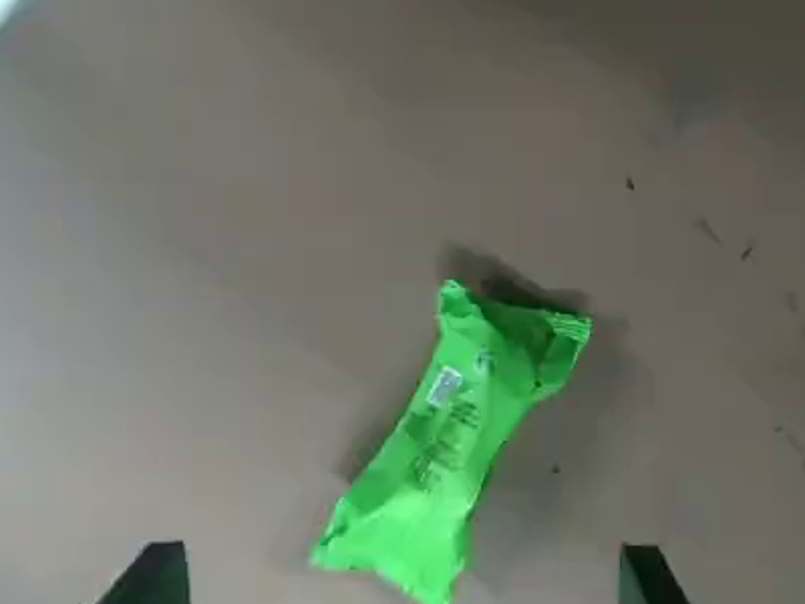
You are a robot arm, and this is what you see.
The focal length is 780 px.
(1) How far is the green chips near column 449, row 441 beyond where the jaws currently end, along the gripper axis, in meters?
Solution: 0.130 m
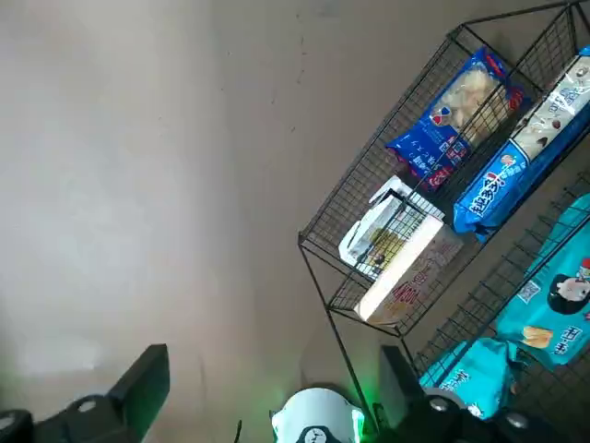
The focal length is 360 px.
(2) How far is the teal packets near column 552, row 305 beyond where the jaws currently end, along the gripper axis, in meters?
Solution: 0.086 m
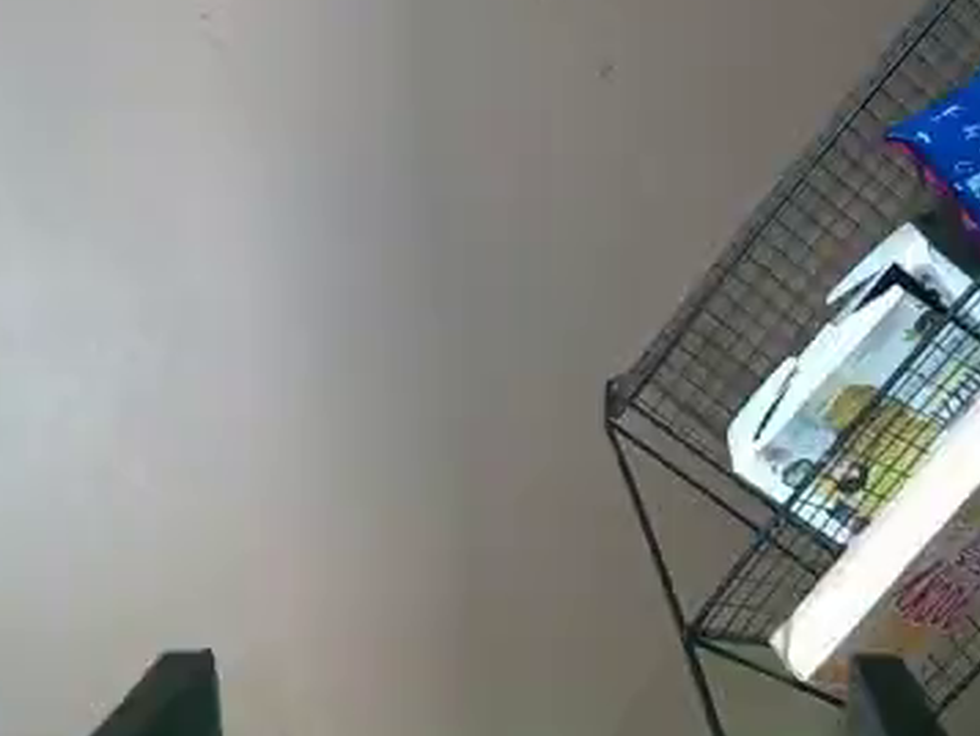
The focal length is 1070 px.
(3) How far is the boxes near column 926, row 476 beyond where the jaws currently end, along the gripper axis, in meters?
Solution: 0.255 m
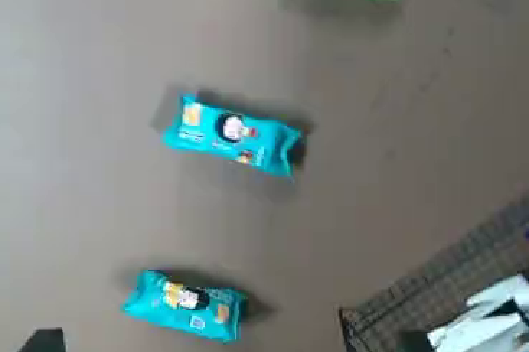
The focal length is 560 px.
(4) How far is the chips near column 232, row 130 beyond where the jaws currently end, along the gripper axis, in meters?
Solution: 0.392 m
